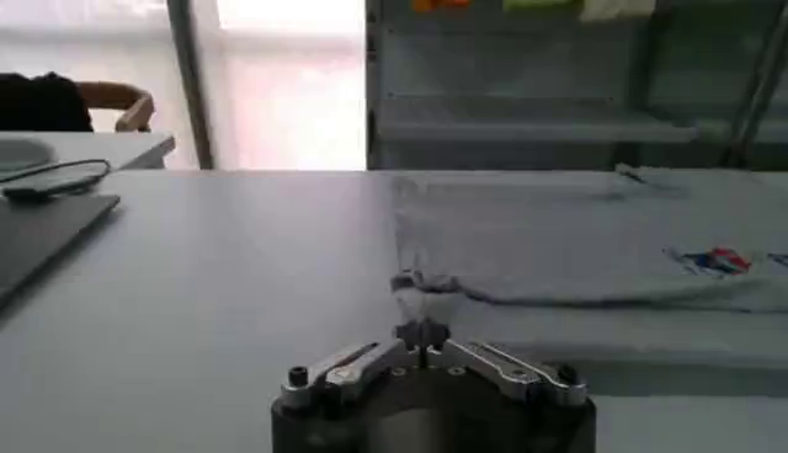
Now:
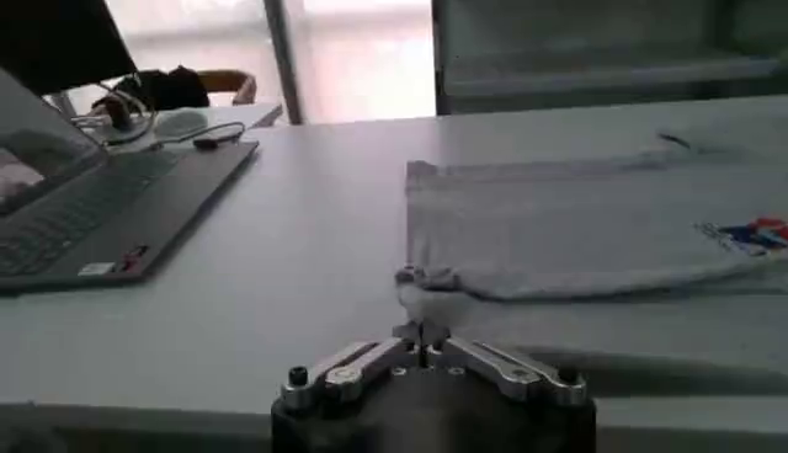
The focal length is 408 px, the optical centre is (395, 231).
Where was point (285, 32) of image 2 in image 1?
[194, 48]
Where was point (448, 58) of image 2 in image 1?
[380, 95]
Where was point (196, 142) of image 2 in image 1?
[10, 193]
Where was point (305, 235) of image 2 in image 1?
[158, 407]
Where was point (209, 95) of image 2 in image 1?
[90, 111]
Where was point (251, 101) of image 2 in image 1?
[144, 124]
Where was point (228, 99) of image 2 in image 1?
[113, 118]
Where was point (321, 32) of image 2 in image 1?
[239, 54]
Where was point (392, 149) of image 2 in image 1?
[318, 219]
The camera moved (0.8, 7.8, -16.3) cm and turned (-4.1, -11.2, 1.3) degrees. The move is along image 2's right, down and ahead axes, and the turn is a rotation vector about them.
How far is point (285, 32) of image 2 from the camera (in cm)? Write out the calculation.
Match in image 1: (194, 48)
Lens distortion: small
Corrected for the turn = (194, 48) rotated by (4.1, 11.2, -1.3) degrees = (276, 30)
Shift in x = 276 - 285 = -9 px, too small to triangulate
Depth by eye ~ 174.3 cm
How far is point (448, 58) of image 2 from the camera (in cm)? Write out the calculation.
Match in image 1: (380, 95)
Lens distortion: small
Corrected for the turn = (380, 95) rotated by (4.1, 11.2, -1.3) degrees = (457, 59)
Shift in x = 457 - 448 = 9 px, too small to triangulate
Depth by eye ~ 149.4 cm
